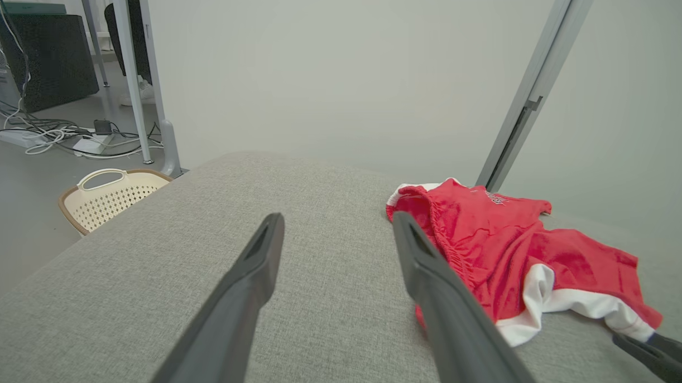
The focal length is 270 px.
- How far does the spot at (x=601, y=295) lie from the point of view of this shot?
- Approx. 0.22 m.
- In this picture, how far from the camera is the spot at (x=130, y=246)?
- Approx. 0.26 m.
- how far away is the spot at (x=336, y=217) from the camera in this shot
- Approx. 0.32 m.
